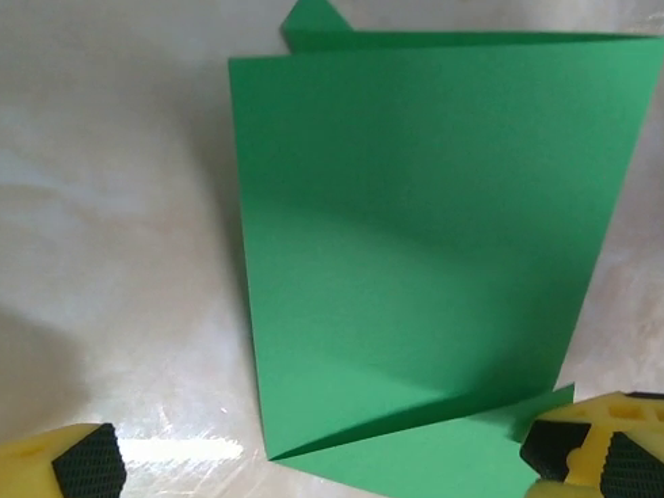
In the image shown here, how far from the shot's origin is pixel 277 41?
0.11m

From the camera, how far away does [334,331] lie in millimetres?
126

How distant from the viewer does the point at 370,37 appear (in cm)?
11.9

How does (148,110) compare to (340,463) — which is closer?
(148,110)

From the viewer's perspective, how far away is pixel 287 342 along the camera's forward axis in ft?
0.40

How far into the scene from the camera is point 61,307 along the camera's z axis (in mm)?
98

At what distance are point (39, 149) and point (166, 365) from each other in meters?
0.05

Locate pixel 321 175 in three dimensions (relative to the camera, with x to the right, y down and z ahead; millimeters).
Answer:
(-2, -15, 109)

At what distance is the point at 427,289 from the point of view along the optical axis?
0.429ft

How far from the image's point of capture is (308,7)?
4.36 inches

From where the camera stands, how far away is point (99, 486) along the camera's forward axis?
3.52 inches

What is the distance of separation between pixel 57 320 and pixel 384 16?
94 millimetres

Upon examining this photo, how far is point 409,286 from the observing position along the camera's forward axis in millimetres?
128

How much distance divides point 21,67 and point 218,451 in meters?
0.09

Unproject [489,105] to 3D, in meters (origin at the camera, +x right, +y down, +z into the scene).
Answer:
(0.035, -0.031, 0.115)

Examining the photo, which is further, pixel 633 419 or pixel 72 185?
pixel 633 419

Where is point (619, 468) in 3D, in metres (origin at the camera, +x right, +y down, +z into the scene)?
(0.049, 0.037, 0.086)

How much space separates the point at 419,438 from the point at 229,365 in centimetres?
6.4

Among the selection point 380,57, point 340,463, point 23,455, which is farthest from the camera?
point 340,463

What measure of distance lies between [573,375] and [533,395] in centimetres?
6.8

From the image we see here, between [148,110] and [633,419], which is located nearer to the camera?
[148,110]

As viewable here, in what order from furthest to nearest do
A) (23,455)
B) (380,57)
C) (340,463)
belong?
(340,463)
(380,57)
(23,455)

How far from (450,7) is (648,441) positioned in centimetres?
10.7
